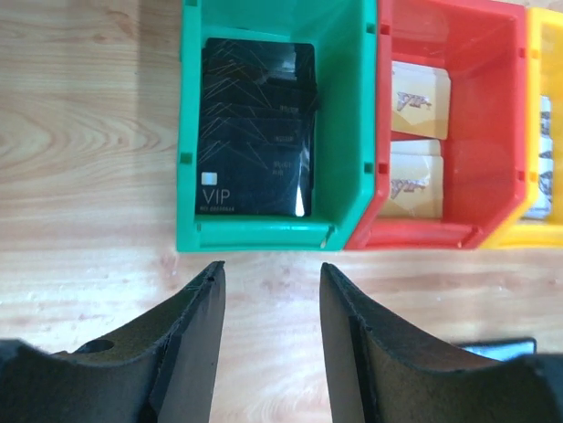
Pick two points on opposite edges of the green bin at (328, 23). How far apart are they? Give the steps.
Real size ≈ 11.9 cm
Edge pixels: (179, 126), (374, 126)
Size in the image = 374 - 179 = 195 px
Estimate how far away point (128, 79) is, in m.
0.284
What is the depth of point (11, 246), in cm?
26.5
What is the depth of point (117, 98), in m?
0.282
